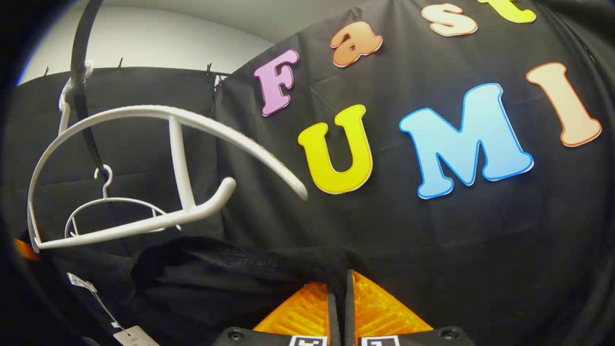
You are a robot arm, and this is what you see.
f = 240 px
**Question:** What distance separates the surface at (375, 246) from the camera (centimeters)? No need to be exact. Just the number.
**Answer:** 64

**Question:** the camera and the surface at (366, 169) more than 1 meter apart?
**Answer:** No.

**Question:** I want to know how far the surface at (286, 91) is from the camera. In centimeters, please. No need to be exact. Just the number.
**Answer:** 99

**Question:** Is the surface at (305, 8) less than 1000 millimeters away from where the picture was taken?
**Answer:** No.

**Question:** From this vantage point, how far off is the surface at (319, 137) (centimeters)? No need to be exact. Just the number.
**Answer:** 85

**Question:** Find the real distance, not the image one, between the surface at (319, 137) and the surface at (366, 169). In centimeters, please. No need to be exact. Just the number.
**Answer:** 24

